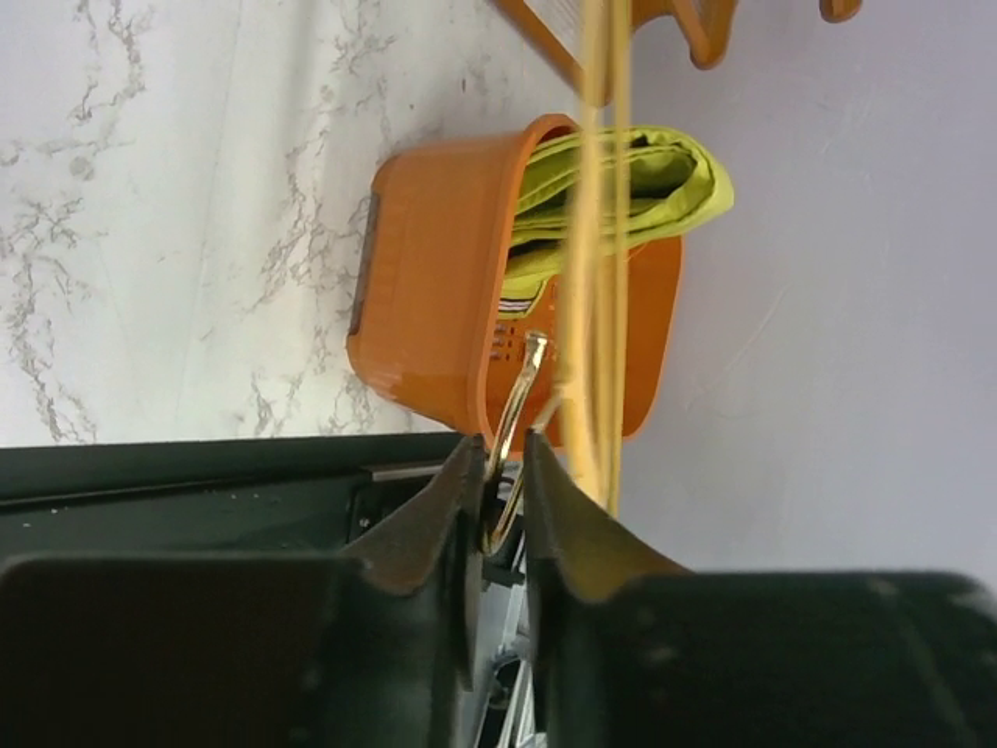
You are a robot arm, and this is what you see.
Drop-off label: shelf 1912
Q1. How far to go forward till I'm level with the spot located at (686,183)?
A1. Roughly 30.4 cm ahead of the tips.

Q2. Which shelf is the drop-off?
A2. Shelf 1912

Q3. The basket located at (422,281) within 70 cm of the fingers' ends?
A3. yes

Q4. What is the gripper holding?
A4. A thin, shiny metal object

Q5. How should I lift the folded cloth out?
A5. Pinch a raised fold and lift it straight out of the container slowly.

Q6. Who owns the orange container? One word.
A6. Unknown

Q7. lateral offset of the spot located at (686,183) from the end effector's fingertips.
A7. Just about 13.0 cm right.

